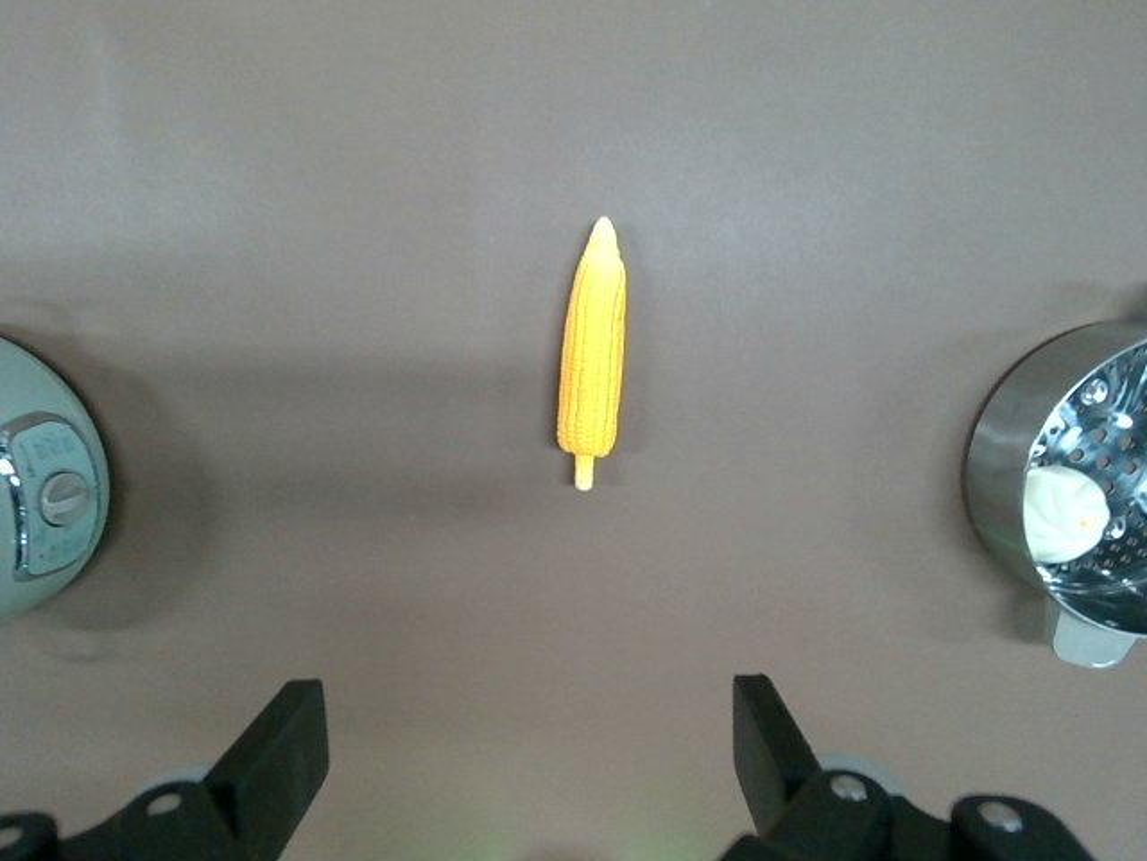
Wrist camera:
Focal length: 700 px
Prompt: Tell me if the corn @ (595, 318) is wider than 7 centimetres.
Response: No

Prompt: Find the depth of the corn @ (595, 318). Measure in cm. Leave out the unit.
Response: 51.2

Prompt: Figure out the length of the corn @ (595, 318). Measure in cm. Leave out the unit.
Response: 21.0

